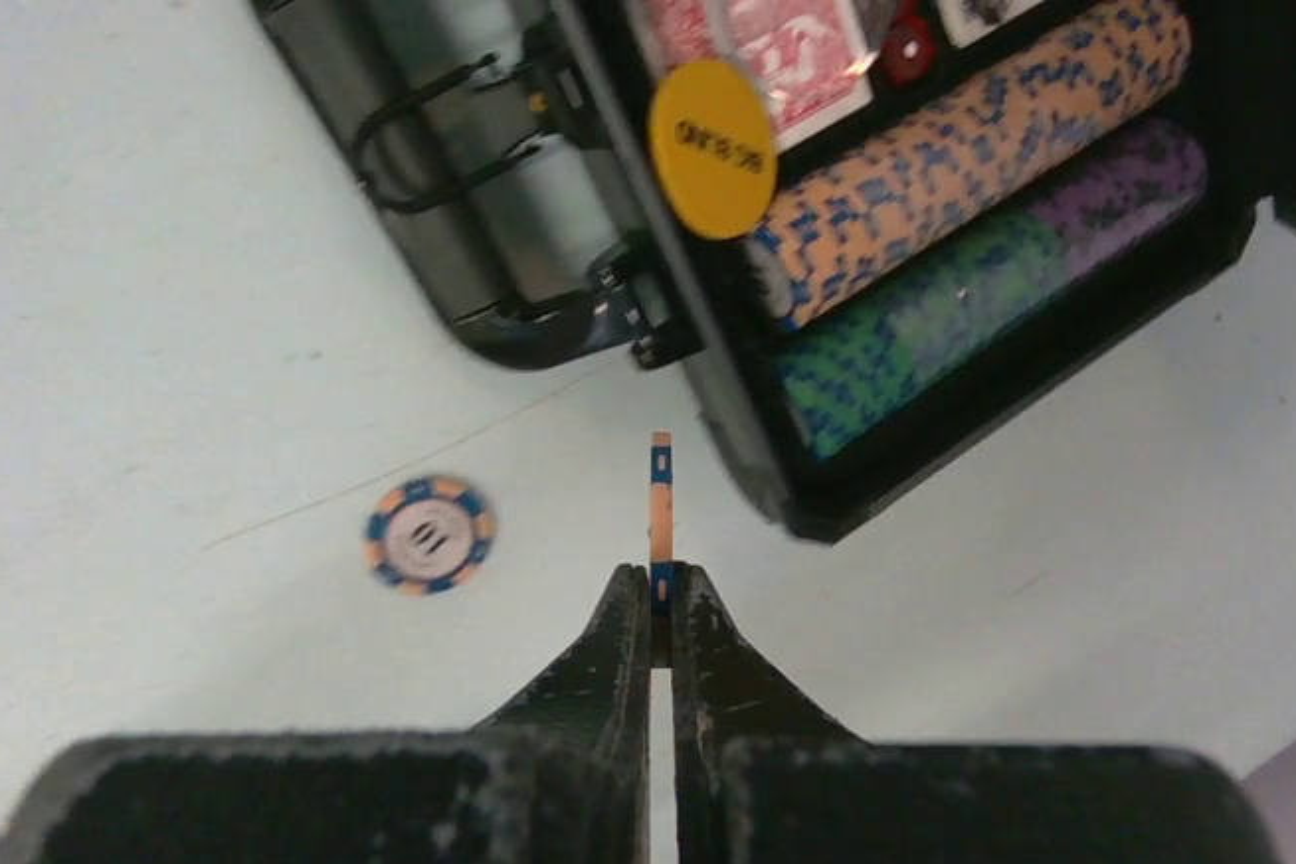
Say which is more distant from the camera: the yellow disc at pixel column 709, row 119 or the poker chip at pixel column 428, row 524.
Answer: Farther: the poker chip
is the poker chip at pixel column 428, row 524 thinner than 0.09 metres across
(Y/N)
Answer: Y
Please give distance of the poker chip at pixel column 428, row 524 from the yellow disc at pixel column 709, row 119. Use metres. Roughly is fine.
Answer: Looks like 0.15 metres.
